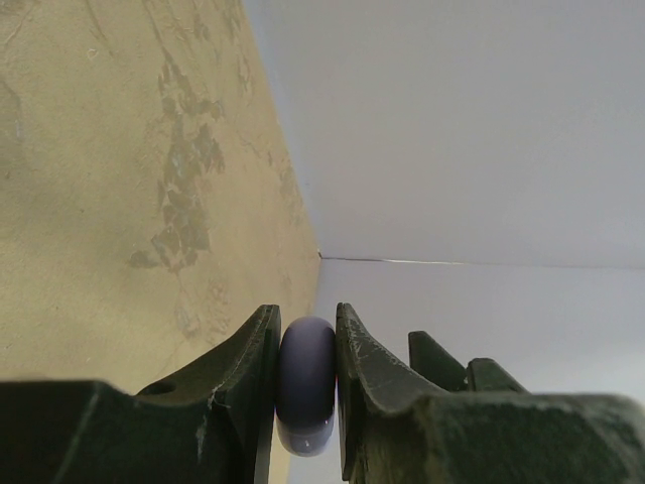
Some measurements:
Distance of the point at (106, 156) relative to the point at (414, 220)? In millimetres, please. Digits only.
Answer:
642
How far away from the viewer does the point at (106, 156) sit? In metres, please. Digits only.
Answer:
0.247
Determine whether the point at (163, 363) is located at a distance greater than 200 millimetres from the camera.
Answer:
Yes
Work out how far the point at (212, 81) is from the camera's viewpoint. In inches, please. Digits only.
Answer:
14.9
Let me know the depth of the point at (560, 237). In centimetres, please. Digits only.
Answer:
79.7
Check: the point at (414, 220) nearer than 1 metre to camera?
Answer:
Yes
